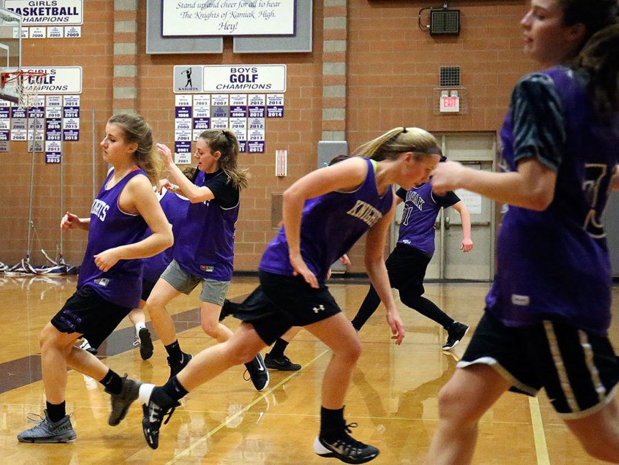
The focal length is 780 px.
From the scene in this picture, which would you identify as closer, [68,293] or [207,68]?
[68,293]

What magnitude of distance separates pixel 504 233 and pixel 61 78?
1337 cm

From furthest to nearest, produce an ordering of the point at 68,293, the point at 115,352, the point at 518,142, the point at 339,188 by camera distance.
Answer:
the point at 68,293
the point at 115,352
the point at 339,188
the point at 518,142

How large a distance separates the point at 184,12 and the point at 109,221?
35.7 feet

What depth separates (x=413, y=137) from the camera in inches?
125

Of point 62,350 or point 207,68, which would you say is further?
point 207,68

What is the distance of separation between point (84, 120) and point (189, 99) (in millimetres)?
1978

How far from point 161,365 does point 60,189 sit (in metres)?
9.23

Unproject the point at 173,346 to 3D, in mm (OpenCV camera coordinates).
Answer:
(-898, 751, 5185)

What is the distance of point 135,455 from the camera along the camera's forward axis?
3482 mm

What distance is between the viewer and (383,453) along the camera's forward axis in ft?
11.6

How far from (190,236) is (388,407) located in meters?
1.69

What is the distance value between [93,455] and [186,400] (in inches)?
45.4

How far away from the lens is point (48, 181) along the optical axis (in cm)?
1417

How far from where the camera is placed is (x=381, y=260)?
3.55 metres

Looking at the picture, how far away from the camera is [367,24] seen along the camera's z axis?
530 inches

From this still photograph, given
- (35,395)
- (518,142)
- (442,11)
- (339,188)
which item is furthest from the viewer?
(442,11)

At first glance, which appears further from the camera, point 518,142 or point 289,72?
point 289,72

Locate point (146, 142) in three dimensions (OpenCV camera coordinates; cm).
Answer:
(-79, -43, 379)

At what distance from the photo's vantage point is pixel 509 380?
2.11 meters

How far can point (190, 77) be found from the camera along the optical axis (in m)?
13.8

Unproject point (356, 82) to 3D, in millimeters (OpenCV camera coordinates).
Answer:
(812, -2594, 13526)

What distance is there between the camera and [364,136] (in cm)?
1357
